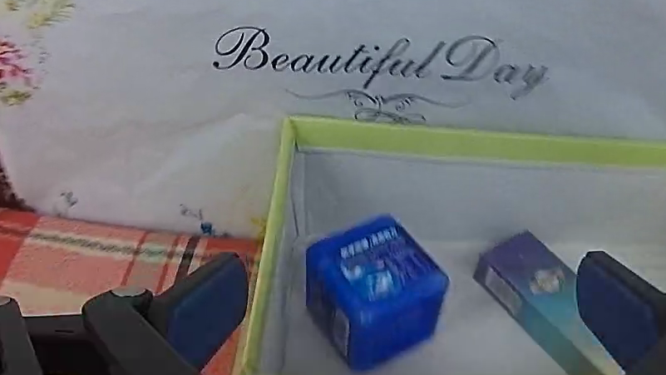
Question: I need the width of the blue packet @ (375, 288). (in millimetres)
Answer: 68mm

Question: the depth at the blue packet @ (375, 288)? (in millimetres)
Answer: 286mm

